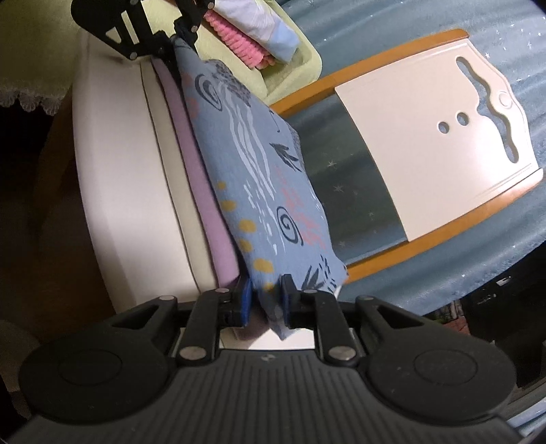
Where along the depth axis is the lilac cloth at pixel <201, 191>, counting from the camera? 14.8 centimeters
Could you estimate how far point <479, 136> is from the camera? 36.7 centimeters
